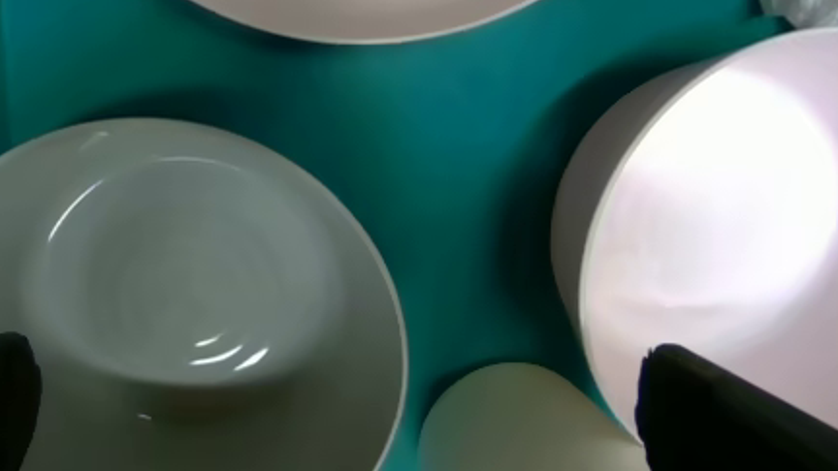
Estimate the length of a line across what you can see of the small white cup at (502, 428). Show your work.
True span ≈ 5.9 cm
Edge pixels: (421, 428), (623, 428)
Apparent span = 623 - 421 = 202 px
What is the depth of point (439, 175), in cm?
19.0
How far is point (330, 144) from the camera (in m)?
0.187
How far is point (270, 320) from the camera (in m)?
0.192
